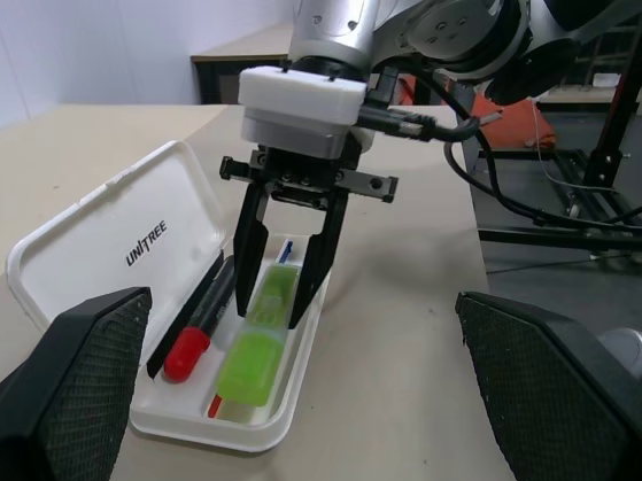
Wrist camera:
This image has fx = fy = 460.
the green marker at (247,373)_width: 0.9 inches
